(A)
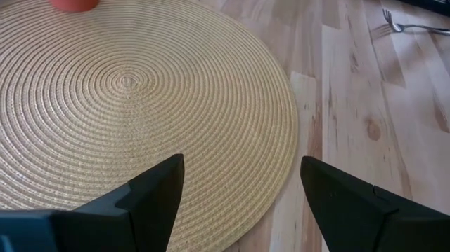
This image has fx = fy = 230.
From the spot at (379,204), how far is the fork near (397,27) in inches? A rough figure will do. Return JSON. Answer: {"result_in": 21}
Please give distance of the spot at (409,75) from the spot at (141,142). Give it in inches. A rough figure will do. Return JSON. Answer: {"result_in": 16}
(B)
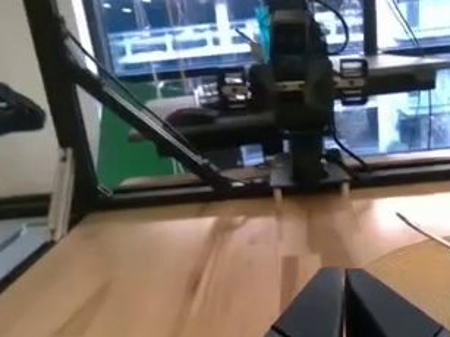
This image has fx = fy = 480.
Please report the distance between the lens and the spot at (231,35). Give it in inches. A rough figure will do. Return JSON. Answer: {"result_in": 138}
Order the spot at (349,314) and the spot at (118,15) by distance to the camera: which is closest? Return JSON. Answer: {"result": "spot at (349,314)"}
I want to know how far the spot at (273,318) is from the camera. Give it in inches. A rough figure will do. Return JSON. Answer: {"result_in": 17}
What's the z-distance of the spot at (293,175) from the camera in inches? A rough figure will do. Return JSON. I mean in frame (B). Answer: {"result_in": 30}
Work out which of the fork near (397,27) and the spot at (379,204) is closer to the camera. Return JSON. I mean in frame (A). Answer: {"result": "spot at (379,204)"}
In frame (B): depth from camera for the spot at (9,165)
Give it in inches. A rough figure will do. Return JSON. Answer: {"result_in": 145}
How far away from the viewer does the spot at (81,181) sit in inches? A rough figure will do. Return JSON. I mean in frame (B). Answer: {"result_in": 31}
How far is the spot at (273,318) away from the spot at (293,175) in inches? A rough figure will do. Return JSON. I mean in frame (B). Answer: {"result_in": 15}
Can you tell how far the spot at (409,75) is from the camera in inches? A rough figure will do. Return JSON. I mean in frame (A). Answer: {"result_in": 14}
